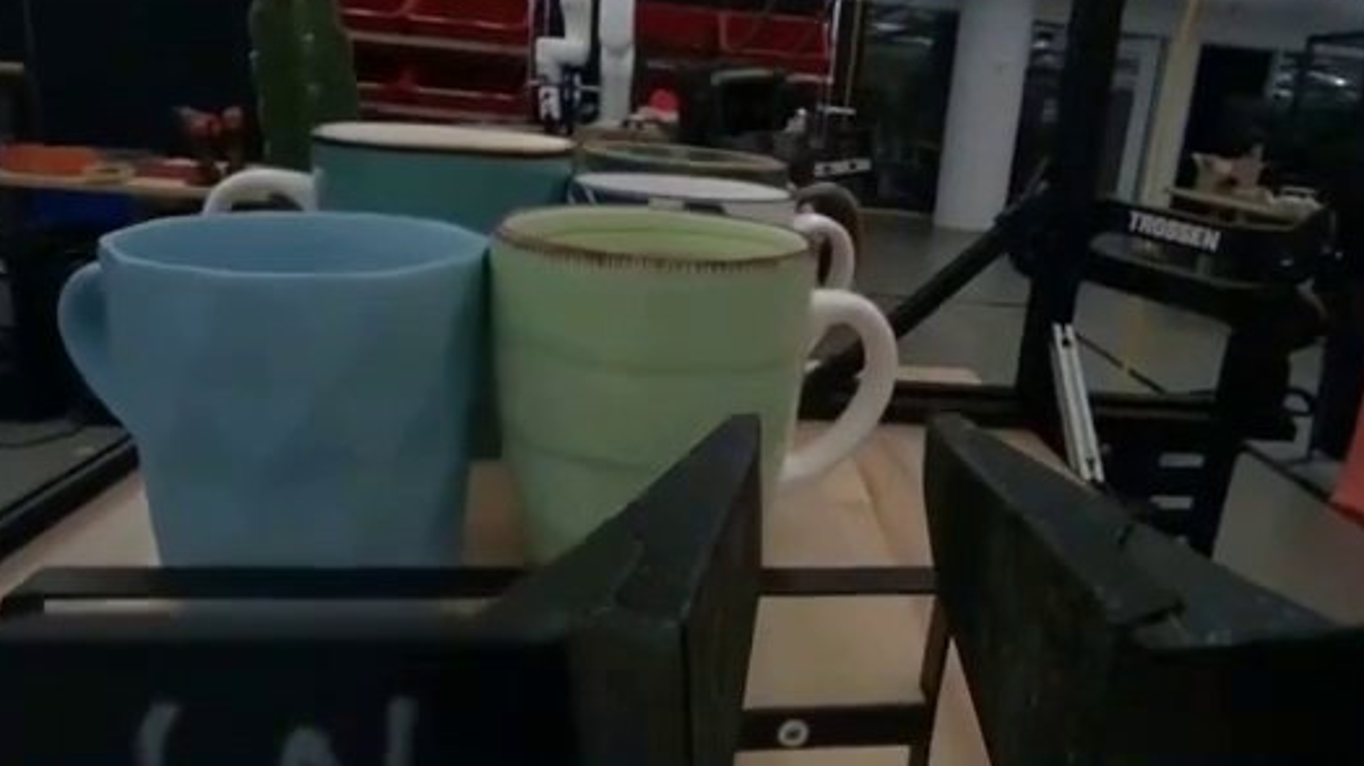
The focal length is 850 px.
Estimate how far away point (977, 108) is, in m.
5.17
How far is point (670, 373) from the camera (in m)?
0.20
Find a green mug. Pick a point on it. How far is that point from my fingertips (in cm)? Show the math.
Where the fingertips would meet: pixel (857, 460), depth ~ 11.0 cm
Green mug: pixel (646, 368), depth ~ 20.1 cm
Forward = object depth - fingertip depth = 20.1 - 11.0 = 9.1 cm
Right of the fingertips ~ -4.2 cm
Down from the fingertips ~ -0.6 cm
Total distance = sqrt(forward**2 + right**2 + down**2) = sqrt(9.1**2 + (-4.2)**2 + (-0.6)**2) = 10.0 cm
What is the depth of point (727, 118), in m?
0.68
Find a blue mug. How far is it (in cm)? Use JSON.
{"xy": [292, 386], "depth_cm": 18.8}
